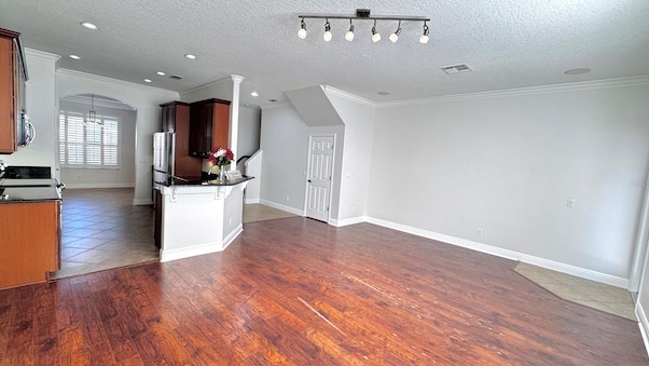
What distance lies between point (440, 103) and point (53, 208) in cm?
589

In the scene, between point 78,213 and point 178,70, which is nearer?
point 178,70

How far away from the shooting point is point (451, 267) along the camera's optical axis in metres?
4.22

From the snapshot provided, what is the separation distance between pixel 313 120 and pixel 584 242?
5088 millimetres

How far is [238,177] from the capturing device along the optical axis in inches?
191

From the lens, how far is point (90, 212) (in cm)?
599

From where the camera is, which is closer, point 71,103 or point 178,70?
point 178,70

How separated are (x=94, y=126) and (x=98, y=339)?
9626mm

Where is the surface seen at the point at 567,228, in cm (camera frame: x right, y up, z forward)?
(356, -66, 429)

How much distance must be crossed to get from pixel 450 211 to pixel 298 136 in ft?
12.6

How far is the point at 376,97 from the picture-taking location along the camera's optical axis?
5.99m

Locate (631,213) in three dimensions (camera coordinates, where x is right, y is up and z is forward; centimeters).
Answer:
(402, -40, 385)

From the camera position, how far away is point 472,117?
5179 mm

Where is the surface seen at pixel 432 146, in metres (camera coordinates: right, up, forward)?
(2.11, 0.72, 5.69)

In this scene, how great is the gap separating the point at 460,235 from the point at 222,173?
4313 mm

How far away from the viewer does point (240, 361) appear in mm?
2042

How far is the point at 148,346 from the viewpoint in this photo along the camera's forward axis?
6.95 feet

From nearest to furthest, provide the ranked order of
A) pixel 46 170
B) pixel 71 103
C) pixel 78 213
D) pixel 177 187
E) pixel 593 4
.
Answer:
pixel 593 4
pixel 177 187
pixel 46 170
pixel 78 213
pixel 71 103

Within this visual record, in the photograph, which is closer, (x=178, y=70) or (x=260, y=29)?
(x=260, y=29)

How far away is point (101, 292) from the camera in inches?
111

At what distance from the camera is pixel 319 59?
3.81m

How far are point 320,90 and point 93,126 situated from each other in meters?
8.35

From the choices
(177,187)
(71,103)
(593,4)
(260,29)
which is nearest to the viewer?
(593,4)
